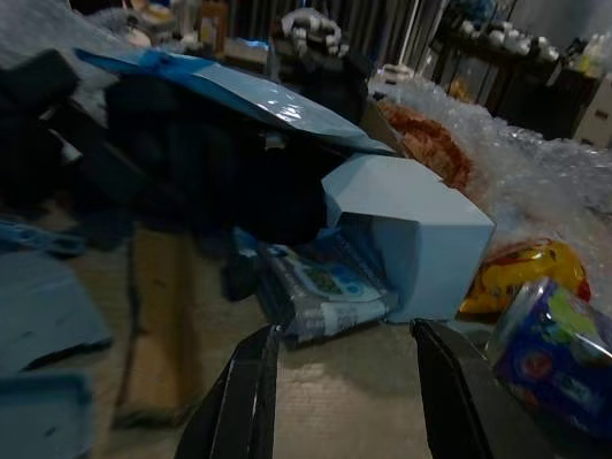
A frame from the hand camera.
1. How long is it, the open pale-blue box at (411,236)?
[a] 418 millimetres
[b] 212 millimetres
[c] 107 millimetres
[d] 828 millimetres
c
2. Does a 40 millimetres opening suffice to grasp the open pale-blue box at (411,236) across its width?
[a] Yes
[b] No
b
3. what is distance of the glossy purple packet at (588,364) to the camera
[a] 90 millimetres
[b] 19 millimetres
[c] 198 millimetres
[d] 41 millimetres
c
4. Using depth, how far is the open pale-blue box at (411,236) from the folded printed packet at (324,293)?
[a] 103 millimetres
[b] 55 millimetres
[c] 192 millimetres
b
